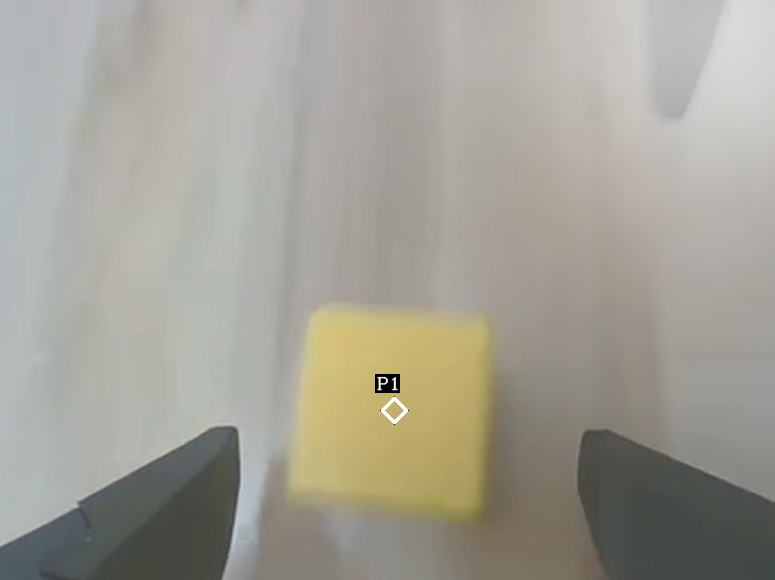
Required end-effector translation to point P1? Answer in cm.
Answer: Left: 0.4 cm, then up: 1.3 cm, then back: 0.7 cm
